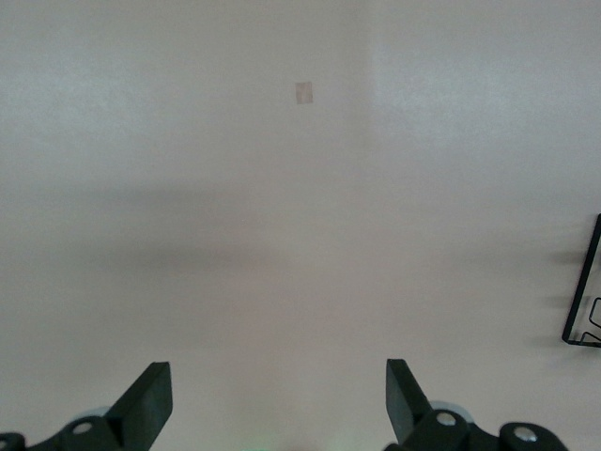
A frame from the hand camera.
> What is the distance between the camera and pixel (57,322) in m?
0.614 metres
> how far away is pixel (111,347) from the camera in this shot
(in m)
0.624 metres
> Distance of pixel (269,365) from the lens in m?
0.632 metres
